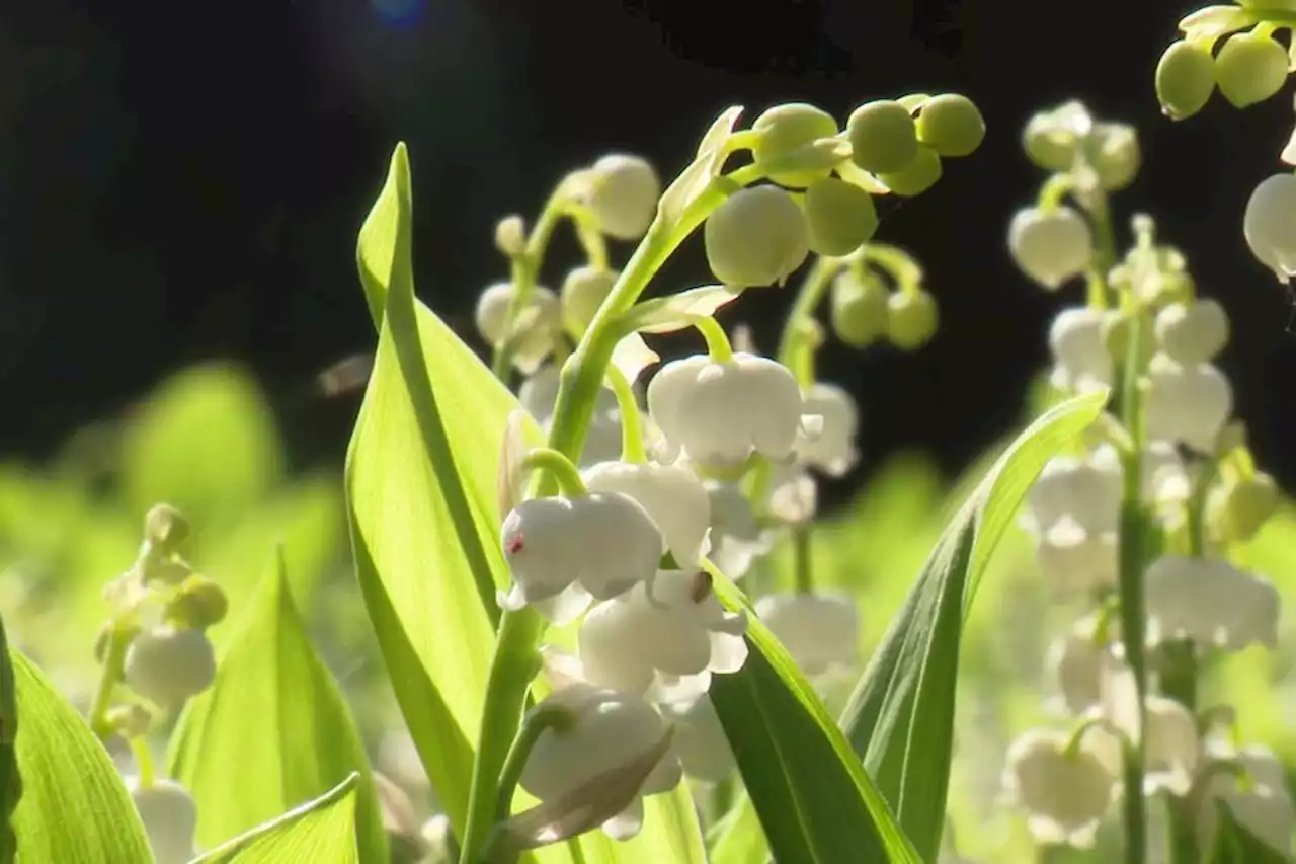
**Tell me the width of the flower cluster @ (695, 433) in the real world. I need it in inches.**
It measures about 0.7 in.

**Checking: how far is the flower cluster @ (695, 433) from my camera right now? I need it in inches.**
It's roughly 5.5 in from the lens.

